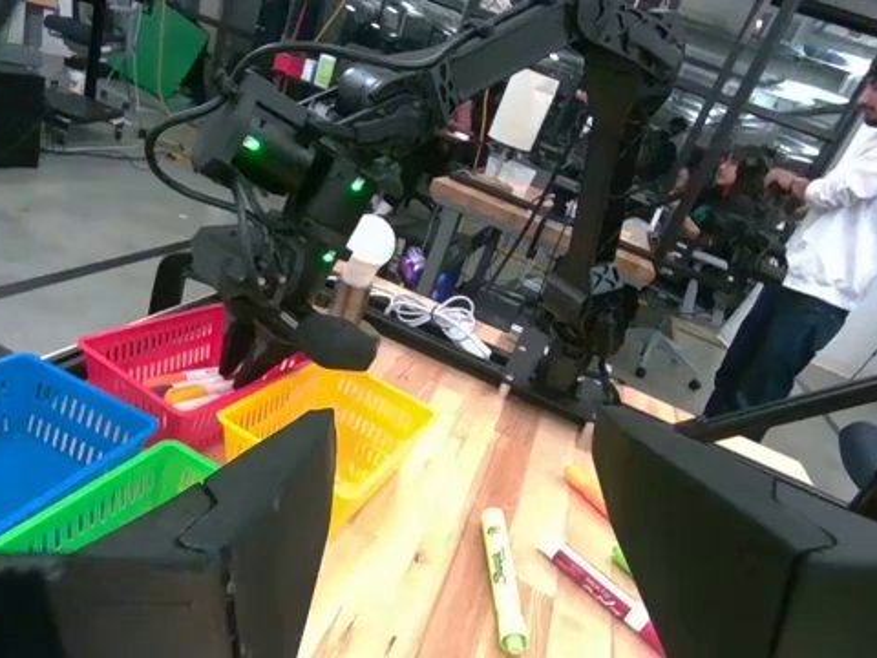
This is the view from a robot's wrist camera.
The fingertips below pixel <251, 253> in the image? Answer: Yes.
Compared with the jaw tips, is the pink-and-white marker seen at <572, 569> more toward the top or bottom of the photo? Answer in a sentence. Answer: The pink-and-white marker seen at <572, 569> is closer to the bottom edge than the jaw tips.
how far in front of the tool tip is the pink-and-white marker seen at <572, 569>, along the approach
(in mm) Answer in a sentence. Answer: Projected onto the approach axis, the distance from the fingertips to the pink-and-white marker seen at <572, 569> comes to 266 mm.
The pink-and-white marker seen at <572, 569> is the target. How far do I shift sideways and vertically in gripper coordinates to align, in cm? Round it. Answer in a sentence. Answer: To center the pink-and-white marker seen at <572, 569> on the tool axis, the gripper moves 11 cm to the right and 27 cm down.
